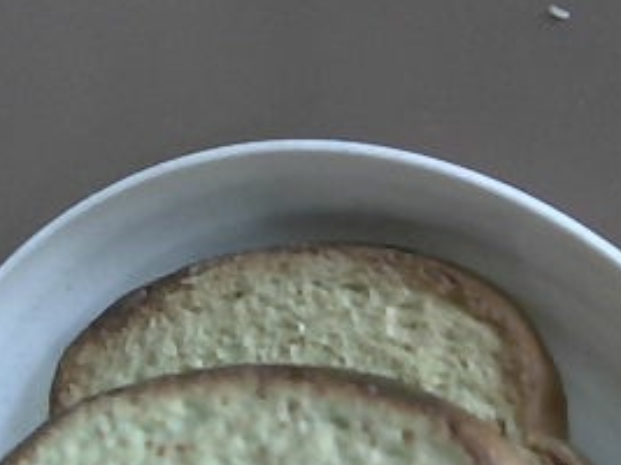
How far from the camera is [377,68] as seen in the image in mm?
217

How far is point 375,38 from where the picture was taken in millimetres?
217

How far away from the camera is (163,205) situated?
0.208 m

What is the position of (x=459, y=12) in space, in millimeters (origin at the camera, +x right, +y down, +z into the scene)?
(29, -43, 209)

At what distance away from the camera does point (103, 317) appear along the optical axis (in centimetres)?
21.7

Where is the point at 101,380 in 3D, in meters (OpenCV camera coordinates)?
(-0.042, 0.029, 0.216)

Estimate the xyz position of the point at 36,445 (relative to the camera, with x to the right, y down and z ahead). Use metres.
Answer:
(-0.048, 0.037, 0.192)

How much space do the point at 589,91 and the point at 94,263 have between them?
10.2 cm

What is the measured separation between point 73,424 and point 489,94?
0.098 m

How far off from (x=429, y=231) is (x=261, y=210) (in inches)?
1.32

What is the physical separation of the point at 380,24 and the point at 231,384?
83 mm

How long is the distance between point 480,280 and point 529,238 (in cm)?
1.3

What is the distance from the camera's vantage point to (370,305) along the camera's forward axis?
7.51 inches

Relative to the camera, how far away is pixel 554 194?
19.8cm

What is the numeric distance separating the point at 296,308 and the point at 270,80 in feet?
0.184

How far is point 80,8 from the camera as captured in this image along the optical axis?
253mm

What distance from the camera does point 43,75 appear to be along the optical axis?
0.258m

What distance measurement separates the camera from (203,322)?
206 mm
